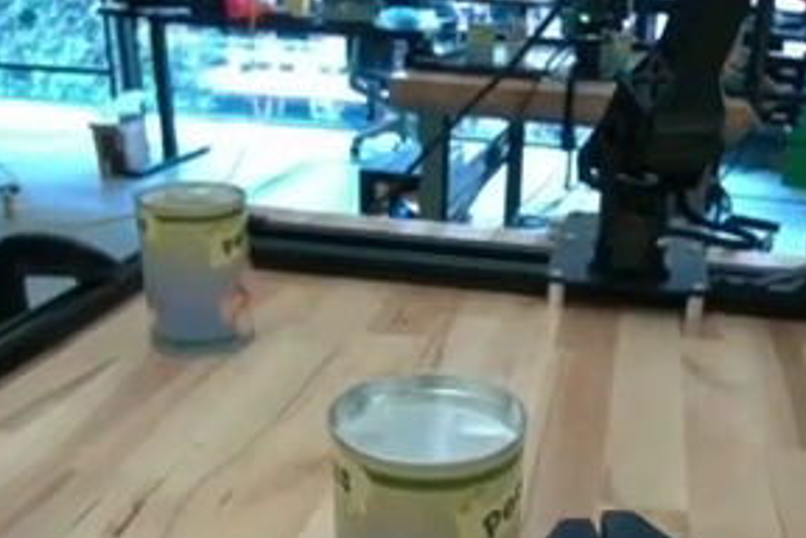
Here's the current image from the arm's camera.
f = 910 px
Q1. Would the lens need a shorter focus distance for the mid-table can at pixel column 429, row 430 than for the silver-topped can at pixel column 186, row 214?
A1. Yes.

Q2. With y measured downward from the top of the image, whose center has the lower y number, the mid-table can at pixel column 429, row 430 or the silver-topped can at pixel column 186, row 214?
A2. The silver-topped can.

Q3. Rejecting the object shown lower in the frame, which of the silver-topped can at pixel column 186, row 214 or the mid-table can at pixel column 429, row 430 would be chosen?
A3. The silver-topped can.

Q4. From the camera's viewpoint, should the silver-topped can at pixel column 186, row 214 be moved right or left to close the sideways gap to the mid-table can at pixel column 429, row 430?
A4. Right.

